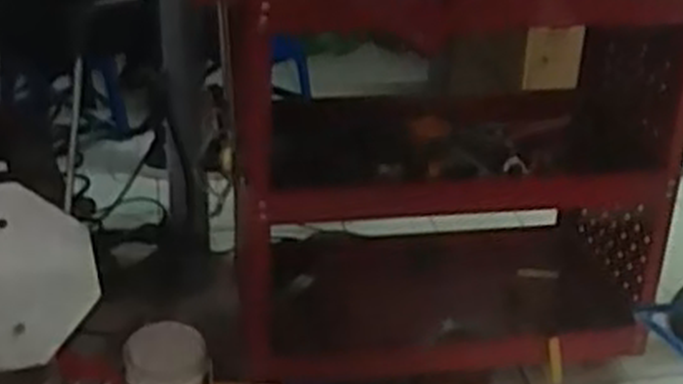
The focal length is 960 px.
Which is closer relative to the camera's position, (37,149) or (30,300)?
(30,300)

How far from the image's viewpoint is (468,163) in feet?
4.642

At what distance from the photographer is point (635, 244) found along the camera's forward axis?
5.269 feet

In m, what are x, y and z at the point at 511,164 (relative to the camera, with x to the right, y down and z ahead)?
(0.247, -0.040, 1.399)

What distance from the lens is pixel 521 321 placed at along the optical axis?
67.82 inches

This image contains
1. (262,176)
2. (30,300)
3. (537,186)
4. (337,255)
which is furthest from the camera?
(337,255)

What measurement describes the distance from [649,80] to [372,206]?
1.614 ft

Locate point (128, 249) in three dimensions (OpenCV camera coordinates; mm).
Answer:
(-403, 107, 1822)

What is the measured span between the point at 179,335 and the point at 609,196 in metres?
0.674

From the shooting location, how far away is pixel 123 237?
1.864 meters

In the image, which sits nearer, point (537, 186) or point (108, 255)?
point (537, 186)

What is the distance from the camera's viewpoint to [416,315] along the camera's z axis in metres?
1.739

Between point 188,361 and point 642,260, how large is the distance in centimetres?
75.3

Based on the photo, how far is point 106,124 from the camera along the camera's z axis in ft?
7.017

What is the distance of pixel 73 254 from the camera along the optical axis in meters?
1.249

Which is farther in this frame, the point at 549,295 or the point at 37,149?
the point at 549,295

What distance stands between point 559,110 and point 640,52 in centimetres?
23.3

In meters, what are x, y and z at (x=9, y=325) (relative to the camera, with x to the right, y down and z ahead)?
(-0.410, 0.164, 1.193)

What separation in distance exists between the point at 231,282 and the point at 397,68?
1148mm

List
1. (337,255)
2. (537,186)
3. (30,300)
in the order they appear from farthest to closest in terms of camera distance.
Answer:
(337,255)
(537,186)
(30,300)

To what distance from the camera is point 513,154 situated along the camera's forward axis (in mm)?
1407

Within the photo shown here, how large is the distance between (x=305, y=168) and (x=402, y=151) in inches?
7.92

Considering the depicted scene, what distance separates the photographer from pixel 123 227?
193.0cm
